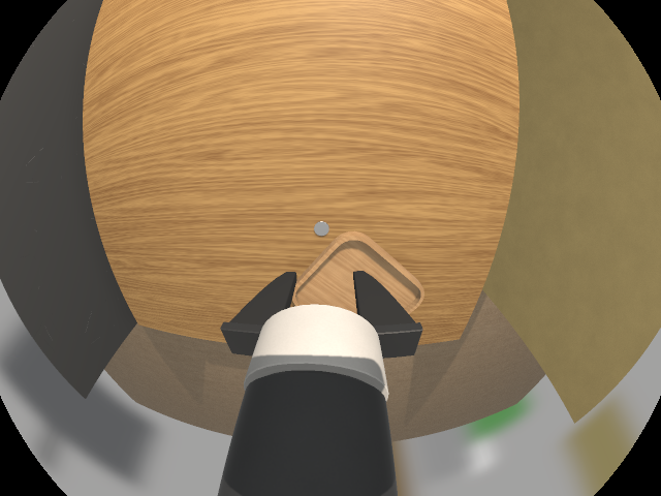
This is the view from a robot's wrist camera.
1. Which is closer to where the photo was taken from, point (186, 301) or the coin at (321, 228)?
the coin at (321, 228)
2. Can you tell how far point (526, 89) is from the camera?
around 0.313 m
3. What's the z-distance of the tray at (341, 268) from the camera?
around 0.332 m
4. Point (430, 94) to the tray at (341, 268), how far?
around 0.277 m
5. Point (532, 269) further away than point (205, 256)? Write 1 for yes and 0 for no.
1
